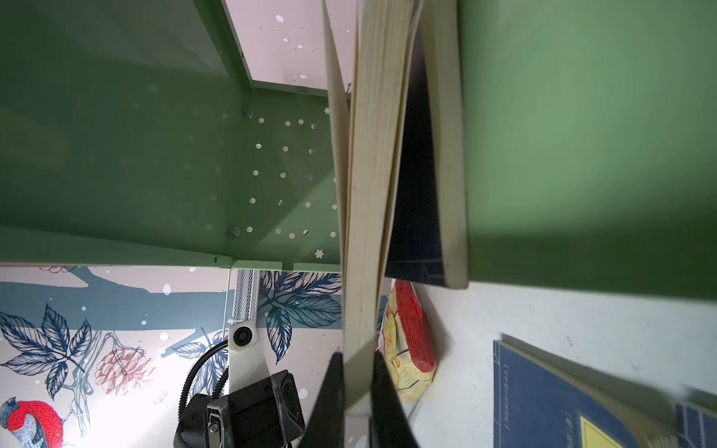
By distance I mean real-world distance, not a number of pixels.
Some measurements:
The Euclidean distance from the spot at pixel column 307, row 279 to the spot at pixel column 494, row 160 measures 62.3 cm.
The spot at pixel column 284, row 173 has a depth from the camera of 28.7 cm.
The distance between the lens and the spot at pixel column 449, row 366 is 33.2 cm.
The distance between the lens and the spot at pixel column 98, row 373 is 57.9 cm.
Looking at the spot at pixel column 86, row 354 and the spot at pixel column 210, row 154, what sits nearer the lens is the spot at pixel column 210, row 154.
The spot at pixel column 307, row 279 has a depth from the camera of 65.7 cm.
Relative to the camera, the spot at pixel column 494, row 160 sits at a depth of 8.0 cm.
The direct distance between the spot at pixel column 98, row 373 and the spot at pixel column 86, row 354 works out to 5.0 cm.
